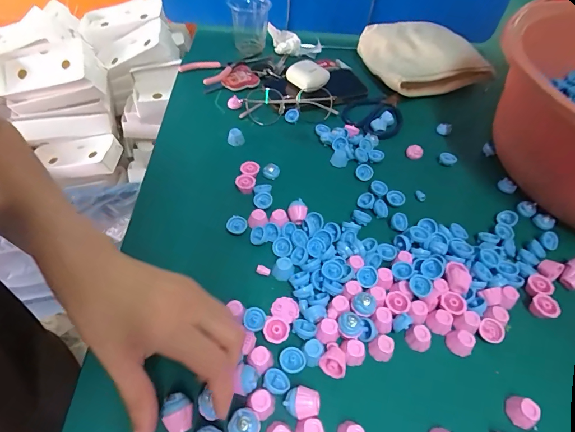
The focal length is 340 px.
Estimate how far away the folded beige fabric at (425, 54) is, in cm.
52.7
